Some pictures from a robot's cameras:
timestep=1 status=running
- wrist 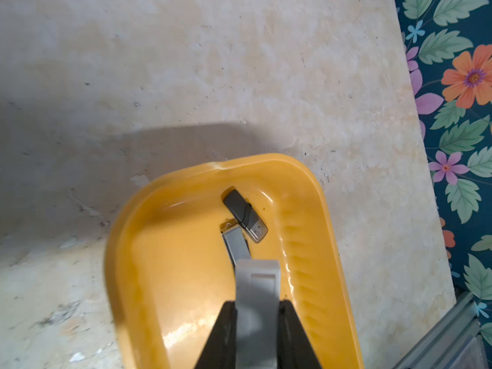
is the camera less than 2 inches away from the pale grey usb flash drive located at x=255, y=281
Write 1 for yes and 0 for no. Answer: 0
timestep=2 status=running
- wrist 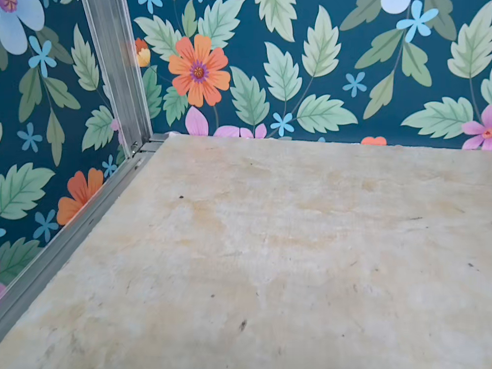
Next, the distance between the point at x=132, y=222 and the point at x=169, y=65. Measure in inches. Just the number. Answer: 8.9
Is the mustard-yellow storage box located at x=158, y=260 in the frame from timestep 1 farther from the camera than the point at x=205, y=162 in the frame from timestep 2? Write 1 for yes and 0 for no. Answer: 0
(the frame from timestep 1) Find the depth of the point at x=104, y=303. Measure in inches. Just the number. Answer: 7.1
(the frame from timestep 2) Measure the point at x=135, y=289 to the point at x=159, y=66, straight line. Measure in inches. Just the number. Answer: 12.1
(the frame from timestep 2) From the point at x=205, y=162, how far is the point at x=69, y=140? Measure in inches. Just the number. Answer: 6.2
